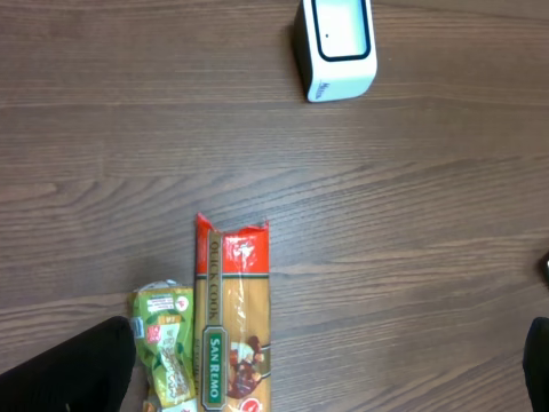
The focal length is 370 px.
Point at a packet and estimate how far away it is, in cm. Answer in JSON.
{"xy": [233, 267], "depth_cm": 38.7}
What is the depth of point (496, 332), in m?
0.516
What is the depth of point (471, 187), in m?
0.555
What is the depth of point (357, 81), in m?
0.475
